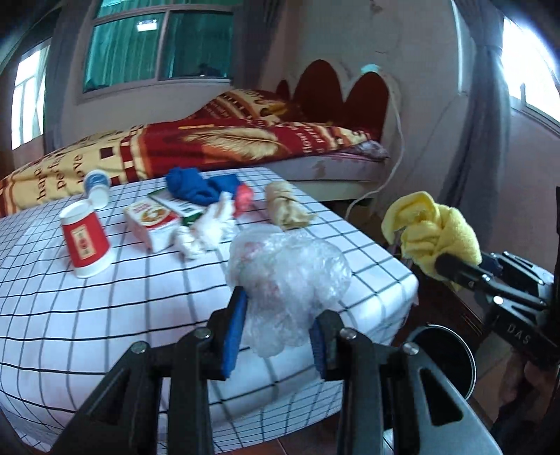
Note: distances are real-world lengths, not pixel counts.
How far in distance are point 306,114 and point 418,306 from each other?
142.2cm

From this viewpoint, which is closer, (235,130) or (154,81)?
(235,130)

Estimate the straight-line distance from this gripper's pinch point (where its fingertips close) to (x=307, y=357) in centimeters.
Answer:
7.8

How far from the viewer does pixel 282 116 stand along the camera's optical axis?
129.1 cm

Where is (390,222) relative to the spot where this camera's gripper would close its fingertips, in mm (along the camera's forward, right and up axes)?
(41, 105, 50)

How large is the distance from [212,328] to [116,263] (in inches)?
8.78

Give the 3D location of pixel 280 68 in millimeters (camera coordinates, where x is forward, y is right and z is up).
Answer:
(1647, 71, 1710)

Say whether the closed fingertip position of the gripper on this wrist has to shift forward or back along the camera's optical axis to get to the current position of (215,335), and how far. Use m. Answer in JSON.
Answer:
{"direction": "back", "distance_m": 0.052}

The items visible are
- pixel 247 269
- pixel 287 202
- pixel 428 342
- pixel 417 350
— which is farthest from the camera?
pixel 428 342

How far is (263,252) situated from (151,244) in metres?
0.198

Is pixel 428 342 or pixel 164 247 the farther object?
pixel 428 342

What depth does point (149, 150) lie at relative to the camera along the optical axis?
19.24 inches

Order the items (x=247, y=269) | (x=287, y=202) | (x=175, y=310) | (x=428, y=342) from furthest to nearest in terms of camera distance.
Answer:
(x=428, y=342)
(x=287, y=202)
(x=175, y=310)
(x=247, y=269)

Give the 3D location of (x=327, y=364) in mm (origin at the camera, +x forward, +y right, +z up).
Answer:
(65, 19, -45)

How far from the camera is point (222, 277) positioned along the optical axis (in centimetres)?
22.5

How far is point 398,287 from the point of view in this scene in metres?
0.224

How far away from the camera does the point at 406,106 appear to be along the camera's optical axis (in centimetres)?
76.4

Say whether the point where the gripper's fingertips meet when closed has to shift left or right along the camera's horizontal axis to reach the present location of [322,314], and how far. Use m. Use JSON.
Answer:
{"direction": "right", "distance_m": 0.023}

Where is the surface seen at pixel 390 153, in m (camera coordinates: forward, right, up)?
(0.907, 0.590, 0.435)

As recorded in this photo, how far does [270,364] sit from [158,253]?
19.3 cm

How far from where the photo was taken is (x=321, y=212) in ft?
1.231

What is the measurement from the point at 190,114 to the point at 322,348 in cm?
209.7

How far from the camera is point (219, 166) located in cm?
58.3

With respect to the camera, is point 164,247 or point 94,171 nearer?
point 164,247

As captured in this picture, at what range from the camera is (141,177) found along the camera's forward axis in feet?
1.609

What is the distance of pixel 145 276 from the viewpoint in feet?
0.688

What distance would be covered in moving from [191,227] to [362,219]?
1015 mm
